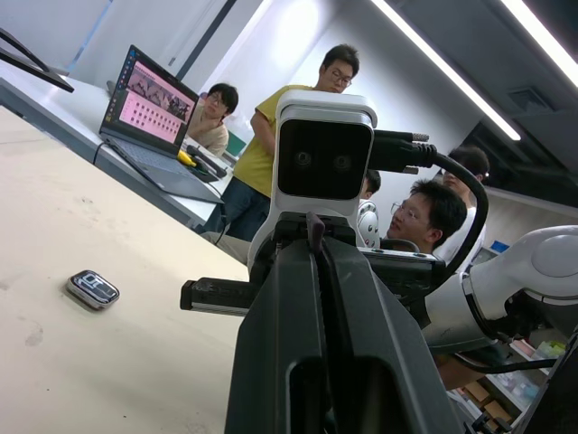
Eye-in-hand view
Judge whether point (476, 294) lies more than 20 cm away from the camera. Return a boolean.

true

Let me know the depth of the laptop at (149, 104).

94.4 cm

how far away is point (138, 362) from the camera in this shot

29.2 cm

